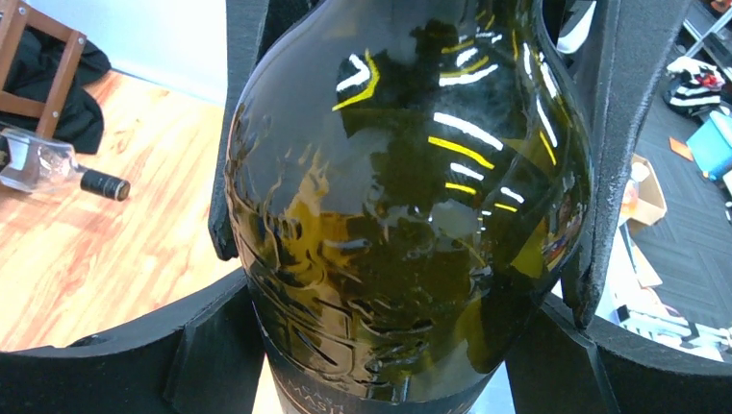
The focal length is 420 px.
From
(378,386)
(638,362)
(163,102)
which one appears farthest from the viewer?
(163,102)

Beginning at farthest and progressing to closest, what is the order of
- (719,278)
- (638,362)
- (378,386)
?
(719,278)
(378,386)
(638,362)

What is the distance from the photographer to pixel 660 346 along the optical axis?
73 mm

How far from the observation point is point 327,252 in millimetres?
68

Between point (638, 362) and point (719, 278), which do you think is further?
point (719, 278)

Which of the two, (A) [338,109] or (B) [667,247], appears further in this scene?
(B) [667,247]

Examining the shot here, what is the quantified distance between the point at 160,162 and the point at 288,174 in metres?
0.699

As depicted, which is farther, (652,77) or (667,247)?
(667,247)

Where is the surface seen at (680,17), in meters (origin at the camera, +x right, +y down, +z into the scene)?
(0.069, -0.042, 0.088)

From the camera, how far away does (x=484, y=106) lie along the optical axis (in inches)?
2.45

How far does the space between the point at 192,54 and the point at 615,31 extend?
0.874 metres

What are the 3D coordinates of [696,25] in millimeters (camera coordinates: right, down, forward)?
(3379, -1858, 4049)

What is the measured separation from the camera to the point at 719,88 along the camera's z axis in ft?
11.564

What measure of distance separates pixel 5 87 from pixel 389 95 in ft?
2.419

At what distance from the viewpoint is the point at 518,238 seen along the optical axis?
0.220ft

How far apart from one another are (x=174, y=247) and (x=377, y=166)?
608mm

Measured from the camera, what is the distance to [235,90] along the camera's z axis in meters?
0.109

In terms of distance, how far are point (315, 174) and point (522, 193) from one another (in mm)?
33

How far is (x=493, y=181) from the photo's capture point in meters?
0.063

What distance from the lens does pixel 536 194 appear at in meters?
0.066

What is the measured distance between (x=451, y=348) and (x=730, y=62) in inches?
204.08

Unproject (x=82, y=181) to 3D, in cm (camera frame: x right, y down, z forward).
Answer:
(-35.0, -3.2, 52.9)

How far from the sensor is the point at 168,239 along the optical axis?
1.989 feet
